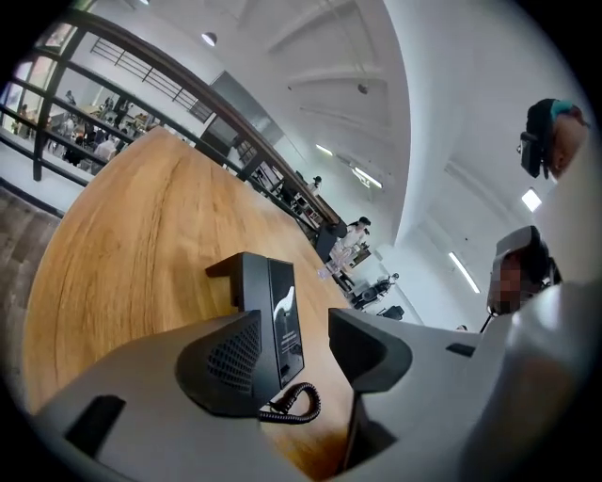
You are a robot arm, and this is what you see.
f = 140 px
Q1. What is the direct line distance between the spot at pixel (307, 176) and the telephone at pixel (274, 316) in centimeters?
A1. 564.8 centimeters.

Q2. Using depth, how far is the spot at pixel (283, 242) from the spot at pixel (312, 262) in centimeters?
A2. 21.7 centimeters.

Q3. Work out how far the spot at pixel (321, 345) is from the camera's viewpoint. Answer in centimeters.
A3. 31.1 centimeters.

Q4. Say whether the spot at pixel (407, 203) sits closer to the lens than the spot at pixel (263, 305) does. Reply YES or NO.
A4. NO.

Q5. is the camera less than 23 centimeters away from the telephone at pixel (274, 316)
Reply YES or NO.
A5. YES.

Q6. In this picture, how far from the camera is the spot at pixel (307, 176) in centimeters?
A6. 517.0 centimeters.

